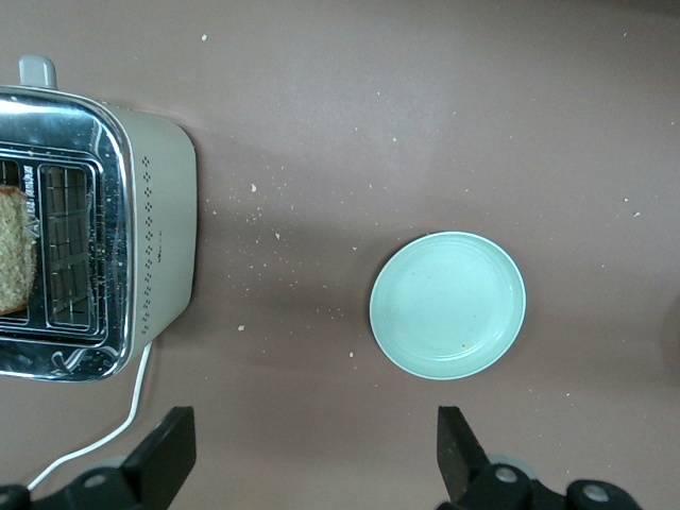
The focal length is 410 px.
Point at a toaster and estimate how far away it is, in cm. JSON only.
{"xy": [104, 172], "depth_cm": 32.1}
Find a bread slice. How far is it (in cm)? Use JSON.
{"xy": [17, 250], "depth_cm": 33.7}
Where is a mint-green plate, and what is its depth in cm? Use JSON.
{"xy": [449, 296], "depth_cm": 53.4}
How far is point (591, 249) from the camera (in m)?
0.528
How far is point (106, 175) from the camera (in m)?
0.321
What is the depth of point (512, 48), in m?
0.473
